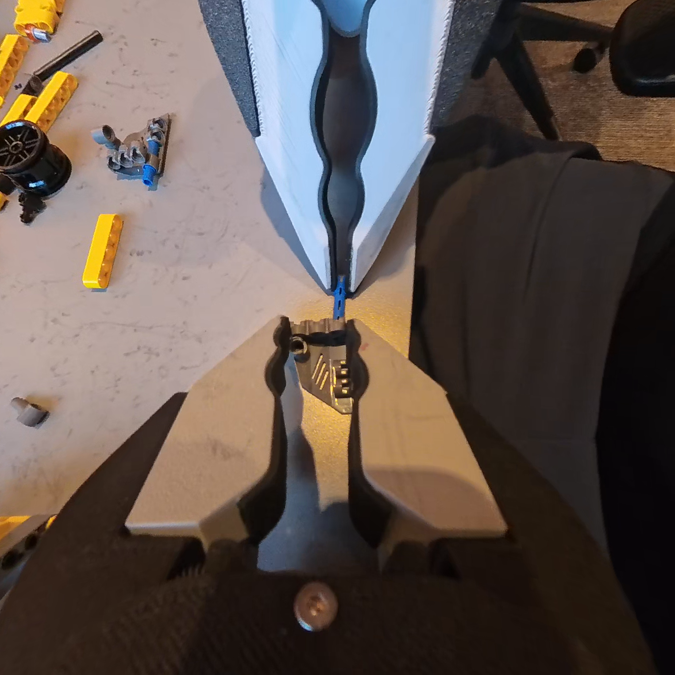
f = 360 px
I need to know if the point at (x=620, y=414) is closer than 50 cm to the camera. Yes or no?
yes
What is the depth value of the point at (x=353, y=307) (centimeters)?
16 cm from the camera.
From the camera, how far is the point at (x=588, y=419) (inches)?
That's 8 in.
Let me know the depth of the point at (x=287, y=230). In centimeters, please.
It's roughly 18 cm from the lens.
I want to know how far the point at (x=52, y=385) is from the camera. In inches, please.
Roughly 6 in.
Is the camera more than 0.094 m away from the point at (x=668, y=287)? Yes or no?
yes
